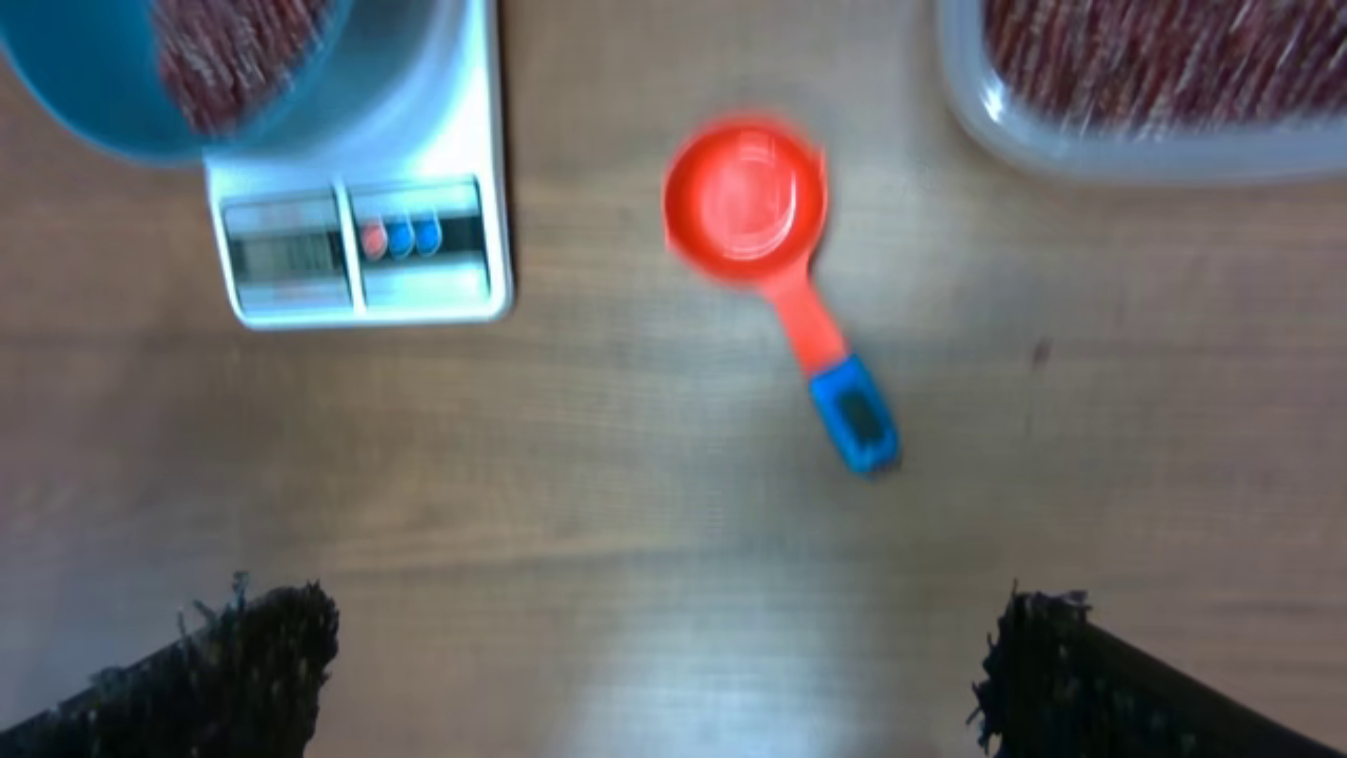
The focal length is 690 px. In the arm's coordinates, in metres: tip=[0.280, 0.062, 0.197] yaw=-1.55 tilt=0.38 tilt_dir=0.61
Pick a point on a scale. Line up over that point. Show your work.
Scale: at (358, 207)
Going straight down, the gripper lands at: (776, 403)
Error right in the image ≈ -0.191 m
Error up in the image ≈ 0.087 m
Image right, in the arm's axes = (cos(yaw), sin(yaw)) = (cos(-1.55), sin(-1.55)) = (0.021, -1.000)
Image up, in the arm's axes = (-sin(yaw), cos(yaw)) = (1.000, 0.021)
Move = error right × image right + error up × image up = -0.191 × (0.021, -1.000) + 0.087 × (1.000, 0.021) = (0.083, 0.193) m
Goal = tip + move = (0.280, 0.062) + (0.083, 0.193) = (0.363, 0.255) m
Length of the move = √(0.083² + 0.193²) = 0.210 m
Already lined up (within 0.02 m)? 0.210 ≥ 0.02, so no
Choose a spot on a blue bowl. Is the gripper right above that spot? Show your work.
Blue bowl: at (76, 43)
Going straight down, the gripper lands at: (776, 403)
Error right in the image ≈ -0.275 m
Error up in the image ≈ 0.148 m
Image right, in the arm's axes = (cos(yaw), sin(yaw)) = (cos(-1.55), sin(-1.55)) = (0.021, -1.000)
Image up, in the arm's axes = (-sin(yaw), cos(yaw)) = (1.000, 0.021)
Move = error right × image right + error up × image up = -0.275 × (0.021, -1.000) + 0.148 × (1.000, 0.021) = (0.142, 0.278) m
Goal = tip + move = (0.280, 0.062) + (0.142, 0.278) = (0.422, 0.340) m
Length of the move = √(0.142² + 0.278²) = 0.312 m
Lined up (within 0.02 m)? 0.312 ≥ 0.02, so no
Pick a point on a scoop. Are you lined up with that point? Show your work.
Scoop: at (746, 182)
Going straight down, the gripper lands at: (776, 403)
Error right in the image ≈ -0.012 m
Error up in the image ≈ 0.092 m
Image right, in the arm's axes = (cos(yaw), sin(yaw)) = (cos(-1.55), sin(-1.55)) = (0.021, -1.000)
Image up, in the arm's axes = (-sin(yaw), cos(yaw)) = (1.000, 0.021)
Move = error right × image right + error up × image up = -0.012 × (0.021, -1.000) + 0.092 × (1.000, 0.021) = (0.092, 0.014) m
Goal = tip + move = (0.280, 0.062) + (0.092, 0.014) = (0.372, 0.076) m
Length of the move = √(0.092² + 0.014²) = 0.093 m
Lined up (within 0.02 m)? 0.093 ≥ 0.02, so no
